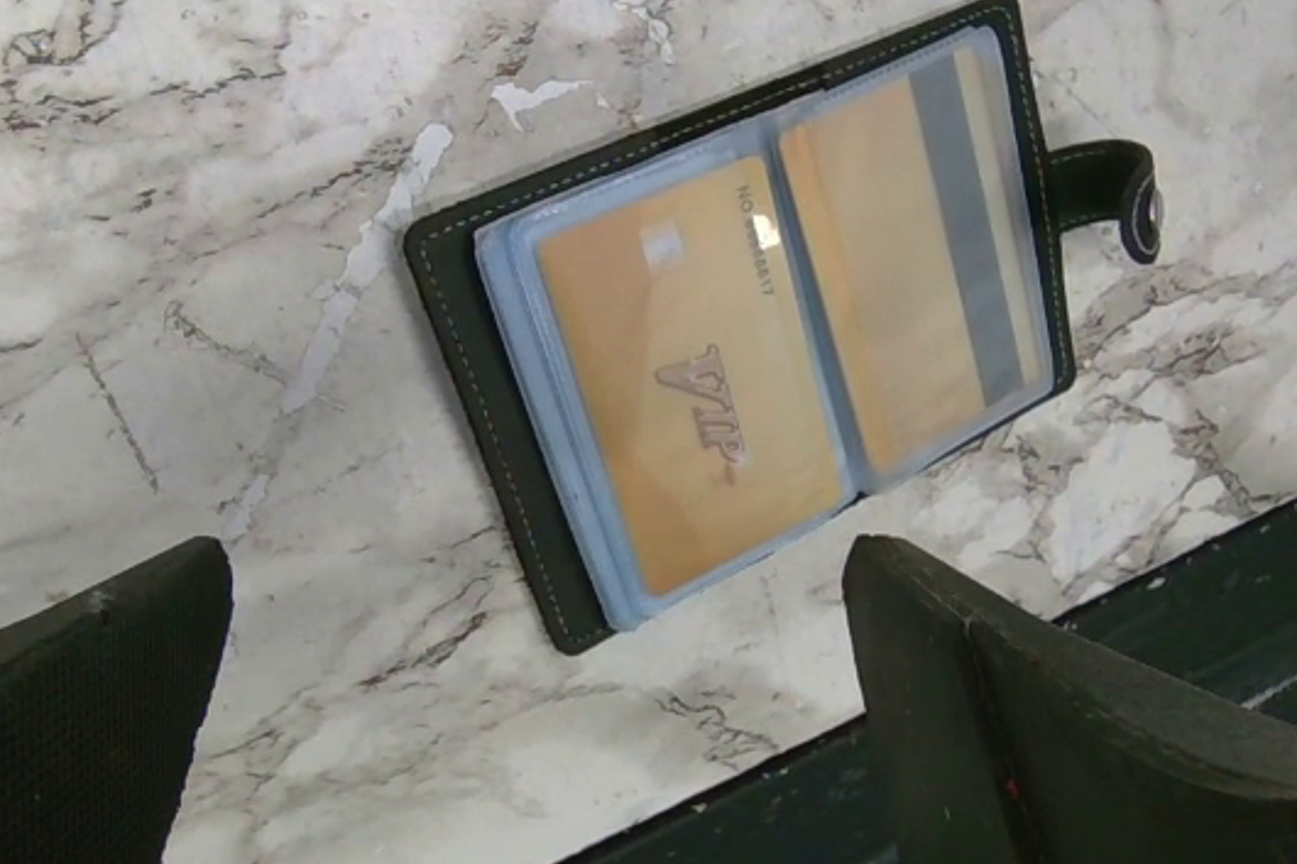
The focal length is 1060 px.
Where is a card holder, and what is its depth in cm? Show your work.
Position in the image: (750, 314)
Edge pixels: (478, 443), (1154, 176)
Size in pixels = √((1154 - 478)² + (443 - 176)²) = 727 px
True size ≈ 16.0 cm
Depth = focal length · true size / size in pixels = 1060 · 16.0 / 727 = 23.3 cm
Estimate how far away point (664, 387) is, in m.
0.226
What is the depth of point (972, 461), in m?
0.281
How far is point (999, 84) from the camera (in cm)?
24.3
